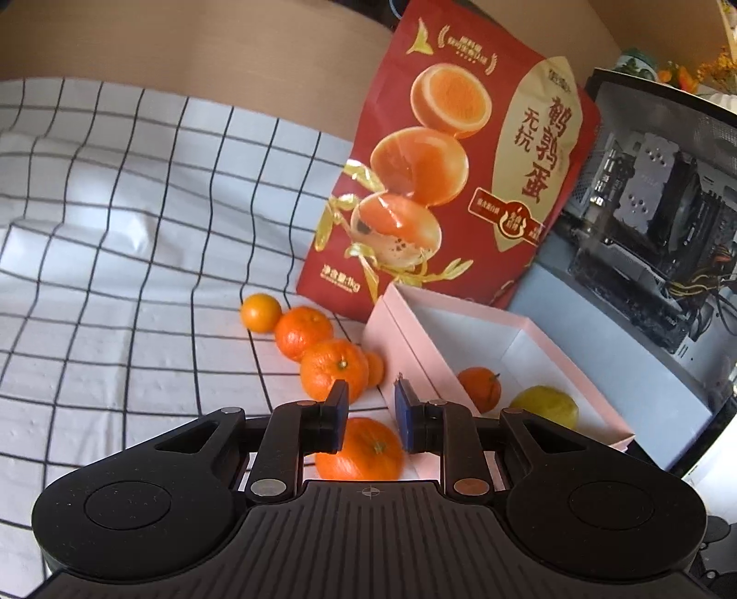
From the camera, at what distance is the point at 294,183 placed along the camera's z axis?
1.114 ft

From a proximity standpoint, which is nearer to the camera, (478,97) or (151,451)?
(151,451)

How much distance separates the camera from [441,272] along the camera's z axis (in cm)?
33.3

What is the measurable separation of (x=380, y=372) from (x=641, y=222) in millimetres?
342

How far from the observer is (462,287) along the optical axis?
13.69 inches

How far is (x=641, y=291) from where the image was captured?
13.10 inches

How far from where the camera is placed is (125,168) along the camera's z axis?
8.85 inches

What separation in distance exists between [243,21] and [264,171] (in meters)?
0.161

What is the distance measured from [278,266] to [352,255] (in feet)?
0.244

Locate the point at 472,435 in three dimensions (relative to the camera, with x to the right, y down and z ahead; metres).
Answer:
(0.026, 0.033, 0.080)

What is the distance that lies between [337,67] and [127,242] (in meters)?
0.258

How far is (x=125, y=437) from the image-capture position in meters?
0.143

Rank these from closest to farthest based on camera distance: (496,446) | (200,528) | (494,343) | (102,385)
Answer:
(200,528) < (496,446) < (102,385) < (494,343)

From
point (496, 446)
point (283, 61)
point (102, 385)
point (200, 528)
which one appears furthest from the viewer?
point (283, 61)

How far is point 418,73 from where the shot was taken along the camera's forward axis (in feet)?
0.834

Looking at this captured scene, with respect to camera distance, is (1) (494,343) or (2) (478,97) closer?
(2) (478,97)

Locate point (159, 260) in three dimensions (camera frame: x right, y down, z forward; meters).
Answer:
(-0.171, -0.035, 0.242)

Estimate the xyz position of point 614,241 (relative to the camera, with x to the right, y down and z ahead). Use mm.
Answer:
(322, -81, 363)

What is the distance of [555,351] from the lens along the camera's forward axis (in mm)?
337

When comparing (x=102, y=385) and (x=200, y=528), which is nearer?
(x=200, y=528)

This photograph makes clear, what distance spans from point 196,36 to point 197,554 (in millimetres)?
362

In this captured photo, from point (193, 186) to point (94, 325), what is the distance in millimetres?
159

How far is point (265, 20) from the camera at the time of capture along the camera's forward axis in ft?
0.764
